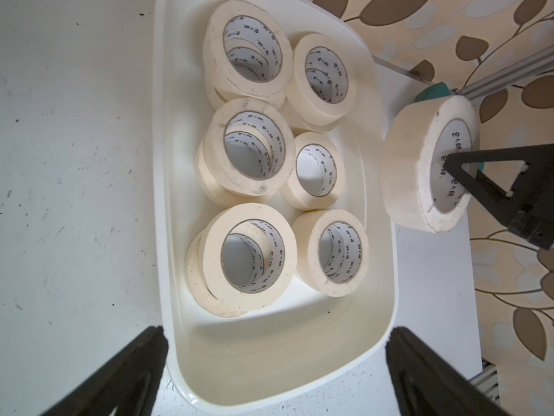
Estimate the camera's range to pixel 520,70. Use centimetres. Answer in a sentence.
Its depth is about 57.4 centimeters.
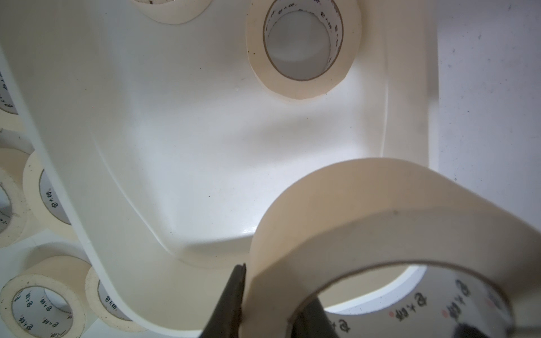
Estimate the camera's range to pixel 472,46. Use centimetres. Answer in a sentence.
Its depth is about 22.2 centimeters.
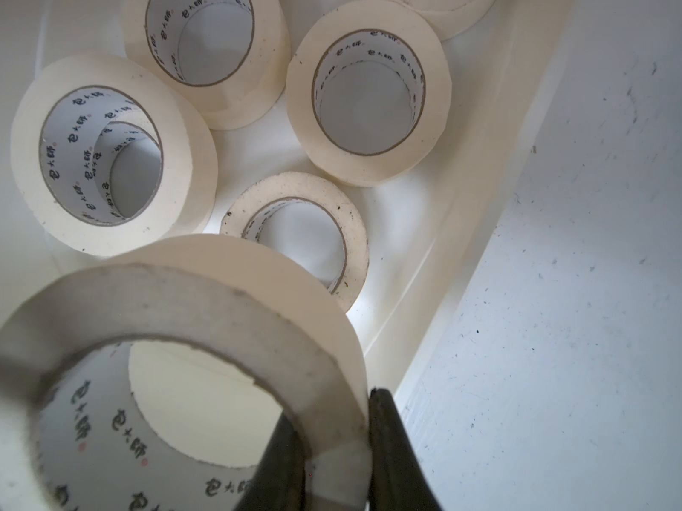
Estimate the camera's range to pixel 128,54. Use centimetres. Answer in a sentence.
Its depth is about 20.3 centimeters.
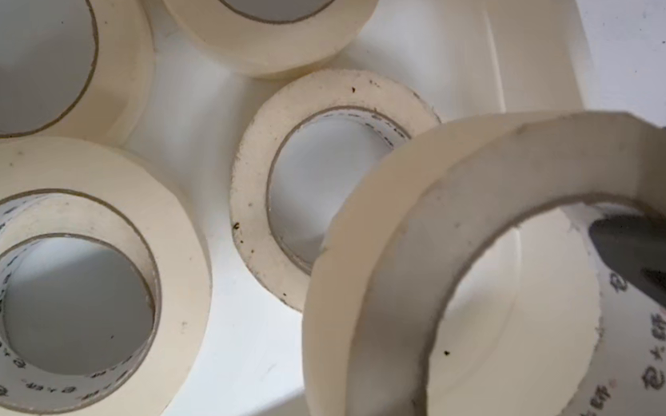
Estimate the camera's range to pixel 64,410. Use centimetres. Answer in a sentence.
Its depth is about 20.3 centimeters.
